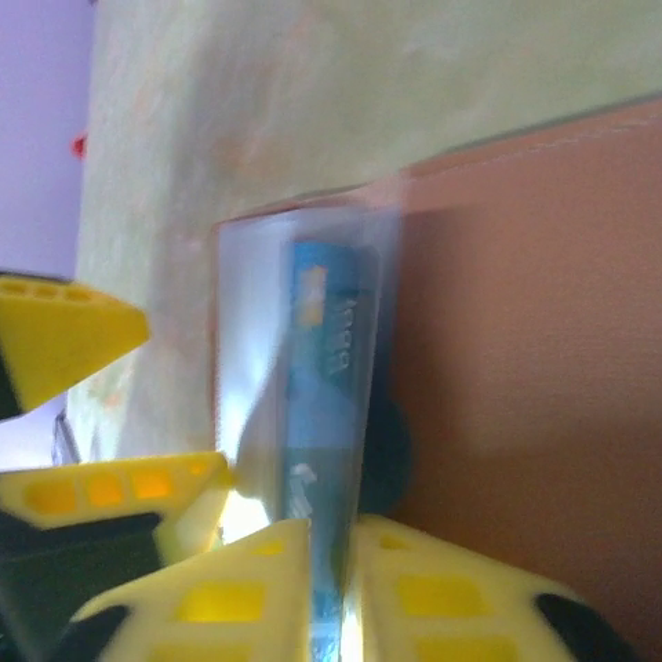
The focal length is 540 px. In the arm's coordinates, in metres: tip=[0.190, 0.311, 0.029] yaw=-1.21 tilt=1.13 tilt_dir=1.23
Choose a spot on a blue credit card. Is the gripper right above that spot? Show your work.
Blue credit card: pixel (328, 373)
Spot straight below the gripper: (331, 542)
Gap right in the image ≈ 0.006 m
Gap up in the image ≈ 0.029 m
Image right, in the arm's axes = (cos(yaw), sin(yaw)) = (cos(-1.21), sin(-1.21)) = (0.353, -0.936)
Image up, in the arm's axes = (-sin(yaw), cos(yaw)) = (0.936, 0.353)
Move = gap right * image right + gap up * image up = 0.006 * (0.353, -0.936) + 0.029 * (0.936, 0.353) = (0.029, 0.005) m
Target = tip + move = (0.190, 0.311) + (0.029, 0.005) = (0.219, 0.316) m
Length of the move = sqrt(0.029^2 + 0.005^2) = 0.029 m
Lined up (within 0.02 m)? 0.029 >= 0.02, so no
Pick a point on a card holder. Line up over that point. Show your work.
Card holder: pixel (567, 345)
Spot straight below the gripper: (331, 542)
Gap right in the image ≈ 0.037 m
Gap up in the image ≈ 0.030 m
Image right, in the arm's axes = (cos(yaw), sin(yaw)) = (cos(-1.21), sin(-1.21)) = (0.353, -0.936)
Image up, in the arm's axes = (-sin(yaw), cos(yaw)) = (0.936, 0.353)
Move = gap right * image right + gap up * image up = 0.037 * (0.353, -0.936) + 0.030 * (0.936, 0.353) = (0.041, -0.024) m
Target = tip + move = (0.190, 0.311) + (0.041, -0.024) = (0.231, 0.287) m
Length of the move = sqrt(0.041^2 + (-0.024)^2) = 0.048 m
Lined up before moving (within 0.02 m)? 0.048 >= 0.02, so no
